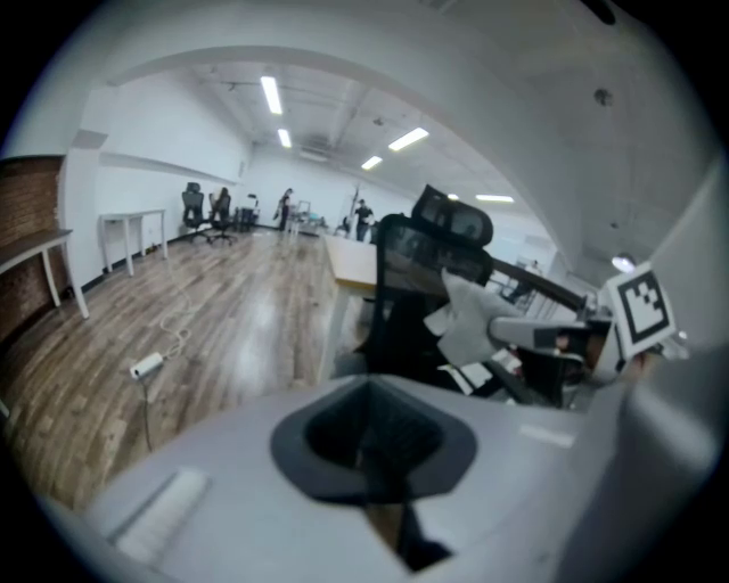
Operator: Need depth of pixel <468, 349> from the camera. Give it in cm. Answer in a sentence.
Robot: Its depth is about 18.5cm.
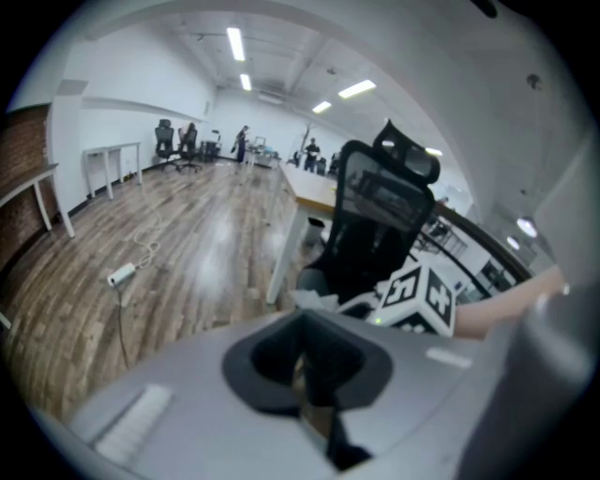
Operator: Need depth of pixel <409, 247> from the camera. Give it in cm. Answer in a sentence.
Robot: Its depth is about 57.7cm.
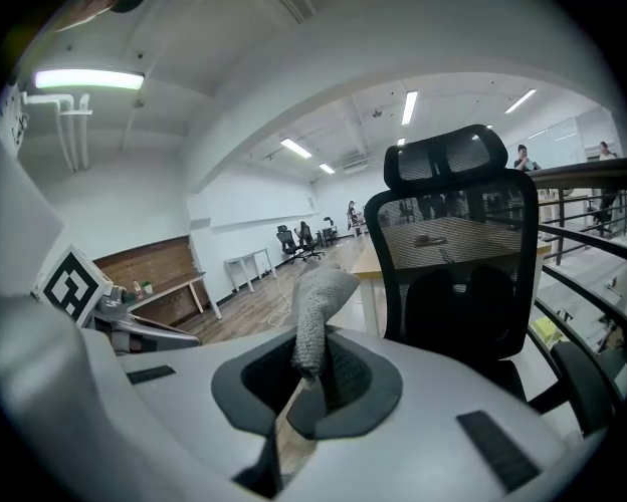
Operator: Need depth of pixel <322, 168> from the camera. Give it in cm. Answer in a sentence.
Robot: Its depth is about 504.7cm.
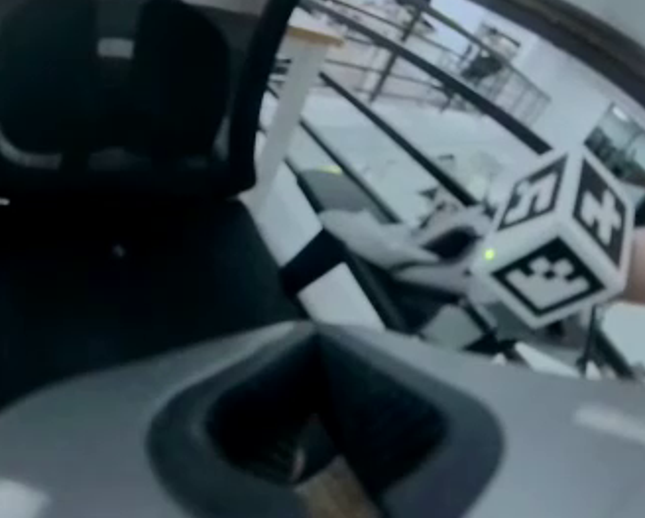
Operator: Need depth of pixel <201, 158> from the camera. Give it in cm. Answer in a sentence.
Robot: Its depth is about 42.6cm.
